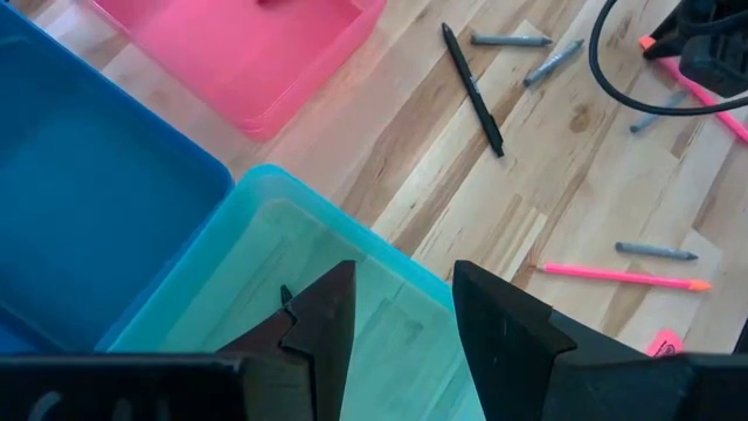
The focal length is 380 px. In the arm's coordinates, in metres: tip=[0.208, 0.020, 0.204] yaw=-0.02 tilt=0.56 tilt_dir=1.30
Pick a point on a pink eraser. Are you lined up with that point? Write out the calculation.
Pink eraser: at (669, 340)
Going straight down, the gripper lands at: (350, 284)
Gap right in the image: about 0.307 m
Gap up in the image: about -0.055 m
Image right, in the arm's axes = (cos(yaw), sin(yaw)) = (cos(-0.02), sin(-0.02)) = (1.000, -0.020)
Image up, in the arm's axes = (-sin(yaw), cos(yaw)) = (0.020, 1.000)
Move = gap right * image right + gap up * image up = 0.307 * (1.000, -0.020) + (-0.055) * (0.020, 1.000) = (0.306, -0.061) m
New position = tip + move = (0.208, 0.020) + (0.306, -0.061) = (0.514, -0.041) m
Length of the move = sqrt(0.306^2 + (-0.061)^2) = 0.312 m
Lined up (within 0.02 m)? 0.312 >= 0.02, so no
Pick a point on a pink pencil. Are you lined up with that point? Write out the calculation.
Pink pencil: at (694, 285)
Going straight down, the gripper lands at: (350, 284)
Gap right in the image: about 0.340 m
Gap up in the image: about -0.003 m
Image right, in the arm's axes = (cos(yaw), sin(yaw)) = (cos(-0.02), sin(-0.02)) = (1.000, -0.020)
Image up, in the arm's axes = (-sin(yaw), cos(yaw)) = (0.020, 1.000)
Move = gap right * image right + gap up * image up = 0.340 * (1.000, -0.020) + (-0.003) * (0.020, 1.000) = (0.340, -0.010) m
New position = tip + move = (0.208, 0.020) + (0.340, -0.010) = (0.548, 0.010) m
Length of the move = sqrt(0.340^2 + (-0.010)^2) = 0.340 m
Lined up (within 0.02 m)? 0.340 >= 0.02, so no
